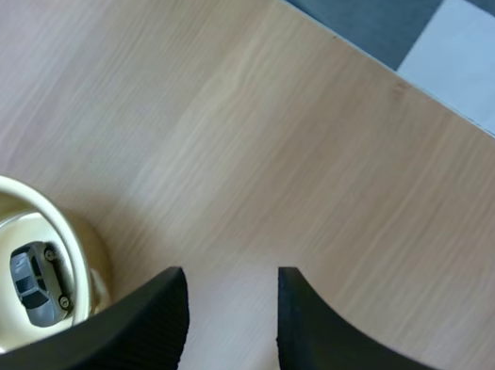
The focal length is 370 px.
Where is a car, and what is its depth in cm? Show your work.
Position in the image: (41, 291)
Opposite edges: (29, 243), (50, 325)
Size in pixels = √((50 − 29)² + (325 − 243)²) = 85 px
Real size ≈ 6.3 cm
Depth = focal length × real size / size in pixels = 370 × 6.3 / 85 = 27.4 cm
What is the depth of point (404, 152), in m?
0.294
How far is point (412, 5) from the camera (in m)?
0.244
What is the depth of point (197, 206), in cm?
29.9
